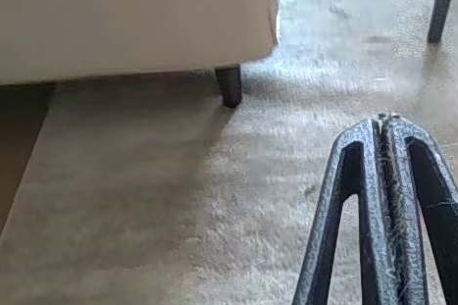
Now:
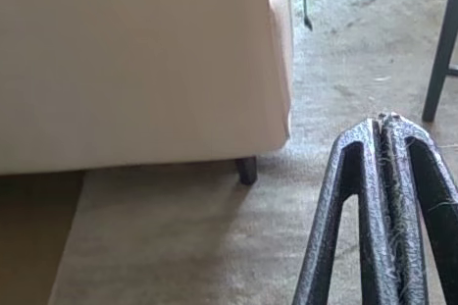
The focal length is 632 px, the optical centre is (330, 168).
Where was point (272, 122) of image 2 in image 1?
[257, 25]
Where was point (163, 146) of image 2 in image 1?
[132, 51]
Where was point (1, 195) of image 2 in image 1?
out of view
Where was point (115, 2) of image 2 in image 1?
out of view
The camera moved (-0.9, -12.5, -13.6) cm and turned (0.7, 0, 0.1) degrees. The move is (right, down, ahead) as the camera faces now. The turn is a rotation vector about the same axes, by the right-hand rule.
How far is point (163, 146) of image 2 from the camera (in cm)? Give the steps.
Match in image 1: (132, 51)
Lens distortion: small
Without the rotation = (132, 51) rotated by (-0.7, 0, -0.1) degrees = (132, 59)
Shift in y = 59 − 146 = -87 px
Pixels from centre = 59 − 168 = -109 px
Depth = (focal length × move down − pixels from centre × move ahead) ÷ shift = (632 × (-12.5) − (-109) × (-13.6)) ÷ (-87) = (-7900 − 1482.4) ÷ (-87) = -9382.4 ÷ (-87) = 107.8 cm
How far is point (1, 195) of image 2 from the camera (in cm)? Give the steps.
Match in image 1: out of view, so can't triangulate
Depth ≈ 126.8 cm
